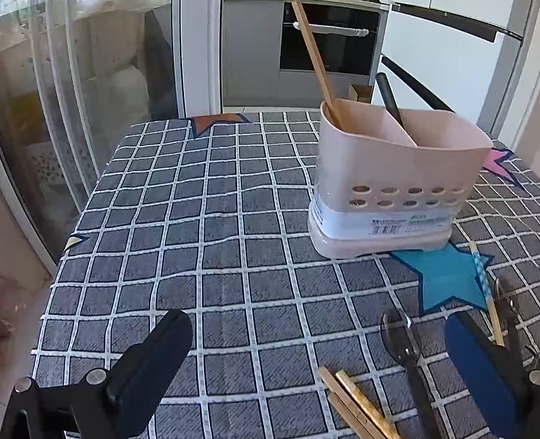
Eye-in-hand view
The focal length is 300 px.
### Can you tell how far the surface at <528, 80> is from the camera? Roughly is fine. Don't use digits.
thirty-nine centimetres

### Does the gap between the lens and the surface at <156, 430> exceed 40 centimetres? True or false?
false

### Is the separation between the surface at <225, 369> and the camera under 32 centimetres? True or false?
true

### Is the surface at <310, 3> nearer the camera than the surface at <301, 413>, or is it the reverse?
the surface at <301, 413>

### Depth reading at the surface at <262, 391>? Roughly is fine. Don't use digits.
nineteen centimetres

